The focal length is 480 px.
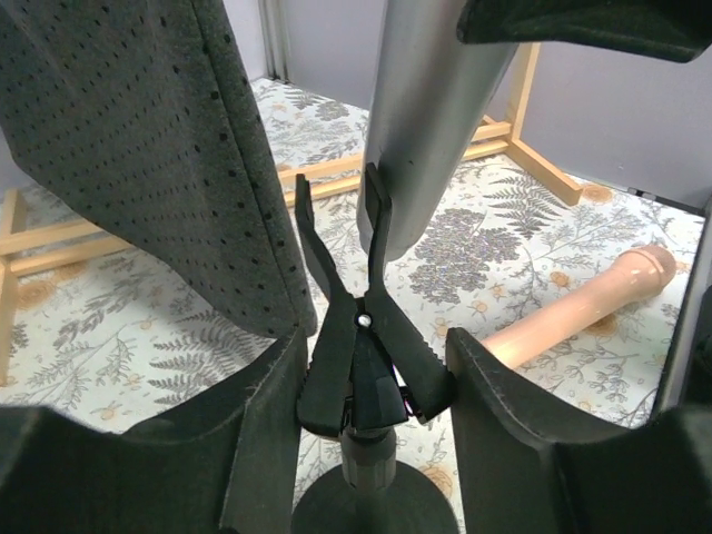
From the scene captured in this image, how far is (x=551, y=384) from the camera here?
0.38 metres

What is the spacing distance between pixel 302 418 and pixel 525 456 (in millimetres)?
67

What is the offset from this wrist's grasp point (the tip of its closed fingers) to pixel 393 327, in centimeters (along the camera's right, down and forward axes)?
(0.2, -0.4, -1.7)

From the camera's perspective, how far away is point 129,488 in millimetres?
50

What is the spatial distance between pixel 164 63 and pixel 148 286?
10.80 inches

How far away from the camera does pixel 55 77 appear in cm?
44.0

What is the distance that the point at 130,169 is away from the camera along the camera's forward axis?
0.41 meters

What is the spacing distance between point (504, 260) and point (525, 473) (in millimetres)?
442

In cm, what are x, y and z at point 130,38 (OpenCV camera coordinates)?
(-13.4, -13.6, 29.4)

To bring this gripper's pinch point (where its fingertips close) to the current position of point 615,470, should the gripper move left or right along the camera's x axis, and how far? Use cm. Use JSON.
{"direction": "right", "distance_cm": 1.7}

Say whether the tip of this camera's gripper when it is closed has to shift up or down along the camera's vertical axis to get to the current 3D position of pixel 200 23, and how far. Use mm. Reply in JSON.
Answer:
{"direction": "up", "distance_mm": 133}

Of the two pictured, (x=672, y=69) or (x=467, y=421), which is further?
(x=672, y=69)

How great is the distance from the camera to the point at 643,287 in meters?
0.41

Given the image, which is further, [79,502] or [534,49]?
[534,49]

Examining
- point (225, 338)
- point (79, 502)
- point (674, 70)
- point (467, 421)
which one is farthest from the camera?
point (674, 70)

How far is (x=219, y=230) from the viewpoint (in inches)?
11.91

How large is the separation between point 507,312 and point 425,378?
13.18 inches

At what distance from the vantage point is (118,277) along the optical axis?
19.07 inches

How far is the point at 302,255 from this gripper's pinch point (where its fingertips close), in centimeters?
18.6

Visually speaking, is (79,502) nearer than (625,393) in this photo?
Yes

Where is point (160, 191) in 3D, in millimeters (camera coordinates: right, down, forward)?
(-150, -58, 379)

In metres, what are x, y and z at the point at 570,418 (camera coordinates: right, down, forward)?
(0.034, 0.024, 0.074)

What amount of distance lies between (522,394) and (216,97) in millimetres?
215

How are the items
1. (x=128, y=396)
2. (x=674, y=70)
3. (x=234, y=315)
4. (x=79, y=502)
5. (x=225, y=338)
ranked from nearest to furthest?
(x=79, y=502) → (x=234, y=315) → (x=128, y=396) → (x=225, y=338) → (x=674, y=70)

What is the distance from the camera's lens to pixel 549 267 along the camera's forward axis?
1.562ft

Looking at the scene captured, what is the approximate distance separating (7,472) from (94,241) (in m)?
0.53

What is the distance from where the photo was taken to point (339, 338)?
5.14 inches
